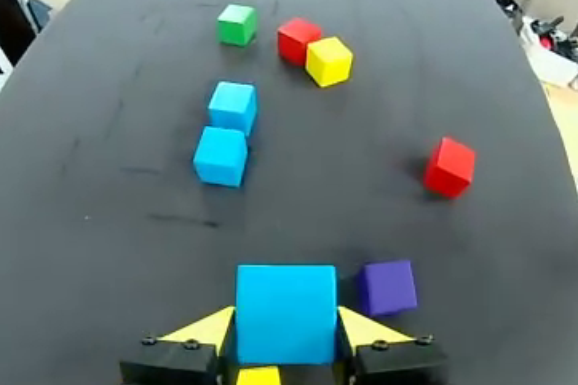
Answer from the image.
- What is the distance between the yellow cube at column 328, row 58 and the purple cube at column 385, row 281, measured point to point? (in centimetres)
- 18.8 centimetres
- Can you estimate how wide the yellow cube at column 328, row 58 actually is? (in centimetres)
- 4.0 centimetres
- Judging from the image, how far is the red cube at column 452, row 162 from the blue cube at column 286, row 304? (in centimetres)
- 18.8 centimetres
